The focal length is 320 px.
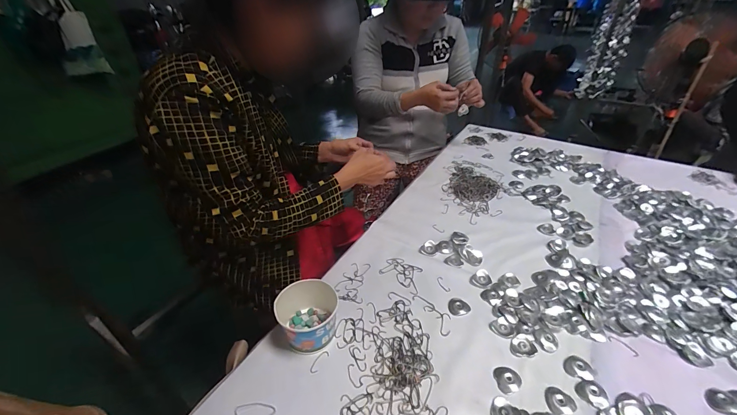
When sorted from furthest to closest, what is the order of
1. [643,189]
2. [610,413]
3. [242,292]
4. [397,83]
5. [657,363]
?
[397,83], [643,189], [242,292], [657,363], [610,413]

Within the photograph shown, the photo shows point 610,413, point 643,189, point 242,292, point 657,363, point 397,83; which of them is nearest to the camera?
point 610,413

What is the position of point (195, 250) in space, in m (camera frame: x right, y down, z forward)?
(-0.392, 0.096, 0.723)

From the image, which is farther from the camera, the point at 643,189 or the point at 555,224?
the point at 643,189

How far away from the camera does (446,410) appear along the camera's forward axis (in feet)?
1.39

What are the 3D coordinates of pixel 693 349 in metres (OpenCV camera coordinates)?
(0.486, 0.212, 0.477)

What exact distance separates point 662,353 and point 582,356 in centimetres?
12.3

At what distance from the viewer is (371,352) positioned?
49.5cm

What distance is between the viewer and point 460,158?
39.74 inches

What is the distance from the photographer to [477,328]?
0.52 meters

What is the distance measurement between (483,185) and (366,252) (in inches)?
15.61

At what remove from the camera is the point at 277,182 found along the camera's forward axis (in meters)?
0.70

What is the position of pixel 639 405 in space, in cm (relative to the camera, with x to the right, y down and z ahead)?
(35.2, 25.7, 41.6)

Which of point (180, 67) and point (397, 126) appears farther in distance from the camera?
point (397, 126)

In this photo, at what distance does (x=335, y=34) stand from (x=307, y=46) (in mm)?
110

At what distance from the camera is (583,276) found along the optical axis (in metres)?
0.60

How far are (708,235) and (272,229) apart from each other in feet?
2.95

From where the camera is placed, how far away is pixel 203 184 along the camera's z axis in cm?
53.7

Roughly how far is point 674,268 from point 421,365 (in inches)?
20.56

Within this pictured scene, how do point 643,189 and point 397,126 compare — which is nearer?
point 643,189

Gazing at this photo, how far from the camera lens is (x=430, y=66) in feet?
3.62

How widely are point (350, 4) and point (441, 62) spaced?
455 mm

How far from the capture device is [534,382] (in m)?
0.45
